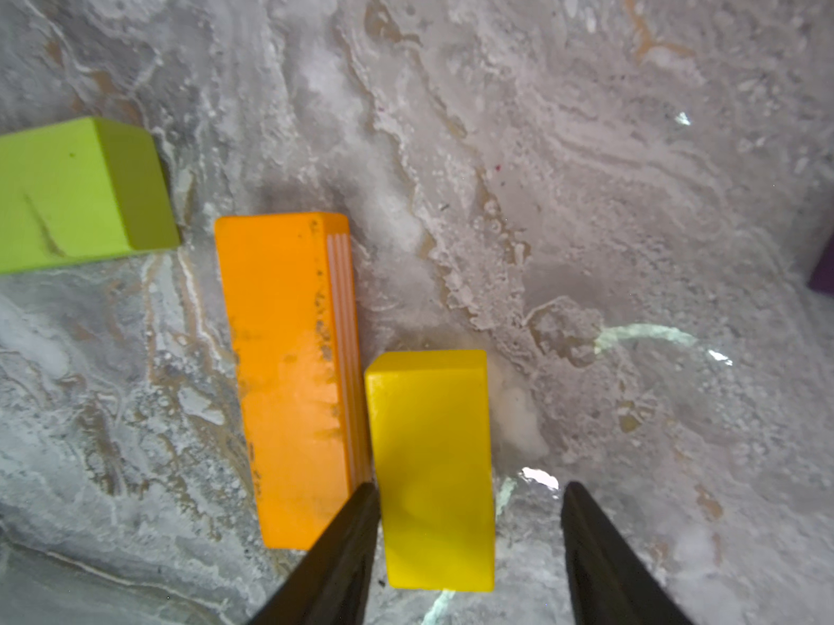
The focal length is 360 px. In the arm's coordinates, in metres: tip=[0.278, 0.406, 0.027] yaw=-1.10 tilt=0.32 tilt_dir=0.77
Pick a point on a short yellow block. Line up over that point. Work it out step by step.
Short yellow block: pixel (429, 457)
Where the gripper would land: (468, 504)
Error right in the picture ~ -0.010 m
Error up in the picture ~ 0.014 m
Picture right, in the arm's axes = (cos(yaw), sin(yaw)) = (cos(-1.10), sin(-1.10)) = (0.454, -0.891)
Picture up, in the arm's axes = (-sin(yaw), cos(yaw)) = (0.891, 0.454)
Move = error right * picture right + error up * picture up = -0.010 * (0.454, -0.891) + 0.014 * (0.891, 0.454) = (0.008, 0.015) m
Goal = tip + move = (0.278, 0.406) + (0.008, 0.015) = (0.286, 0.421) m
Distance to move = sqrt(0.008**2 + 0.015**2) = 0.017 m
Already lined up (within 0.02 m)? 0.017 < 0.02, so yes
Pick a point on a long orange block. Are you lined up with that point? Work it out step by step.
Long orange block: pixel (286, 374)
Where the gripper would land: (468, 504)
Error right in the picture ~ -0.046 m
Error up in the picture ~ 0.033 m
Picture right, in the arm's axes = (cos(yaw), sin(yaw)) = (cos(-1.10), sin(-1.10)) = (0.454, -0.891)
Picture up, in the arm's axes = (-sin(yaw), cos(yaw)) = (0.891, 0.454)
Move = error right * picture right + error up * picture up = -0.046 * (0.454, -0.891) + 0.033 * (0.891, 0.454) = (0.009, 0.056) m
Goal = tip + move = (0.278, 0.406) + (0.009, 0.056) = (0.287, 0.462) m
Distance to move = sqrt(0.009**2 + 0.056**2) = 0.057 m
Lined up (within 0.02 m)? 0.057 >= 0.02, so no
